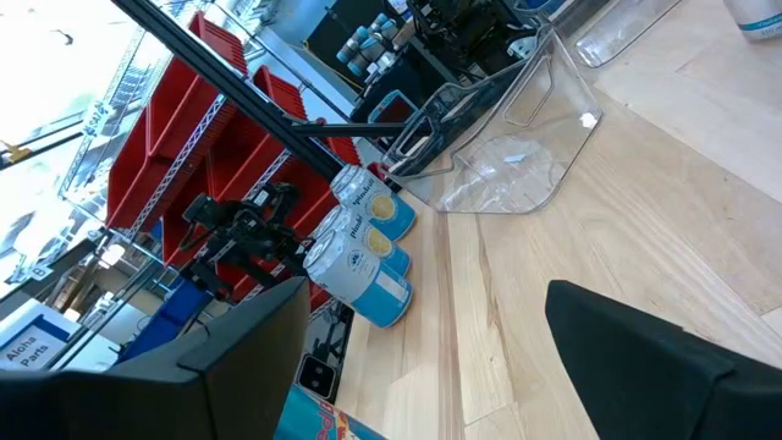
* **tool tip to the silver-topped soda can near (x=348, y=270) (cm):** 33
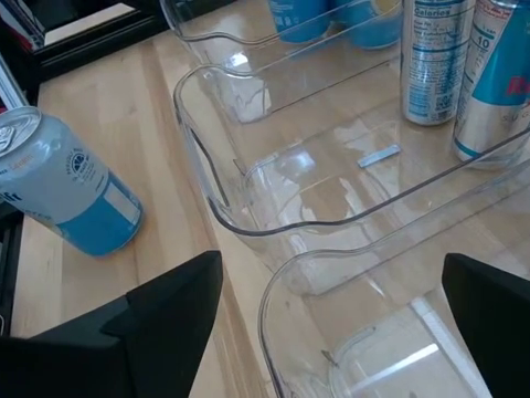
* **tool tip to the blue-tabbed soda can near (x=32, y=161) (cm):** 23
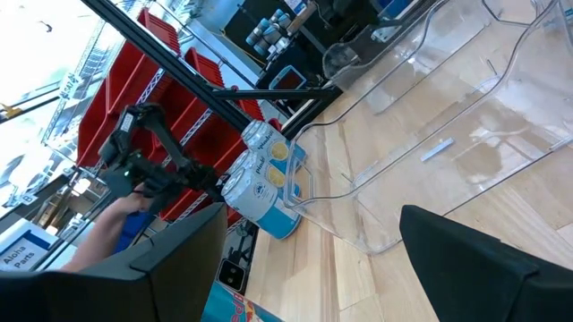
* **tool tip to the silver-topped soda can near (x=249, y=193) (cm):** 32
